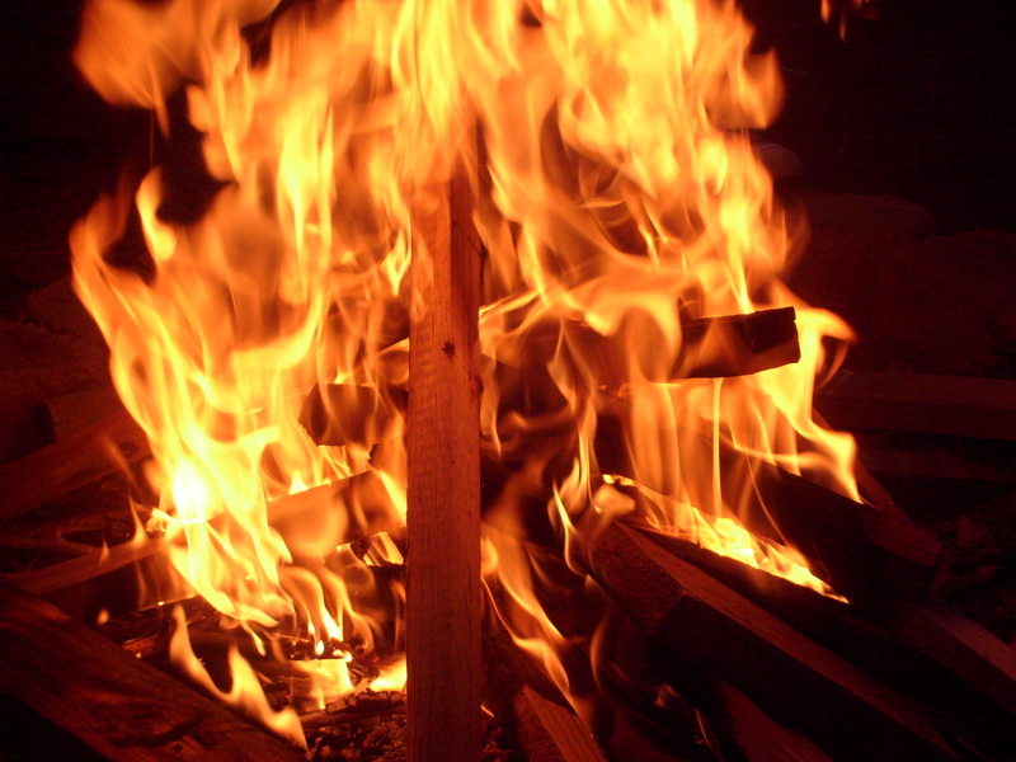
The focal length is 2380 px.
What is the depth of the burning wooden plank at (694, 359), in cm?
255.0
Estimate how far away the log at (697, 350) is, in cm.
255.0
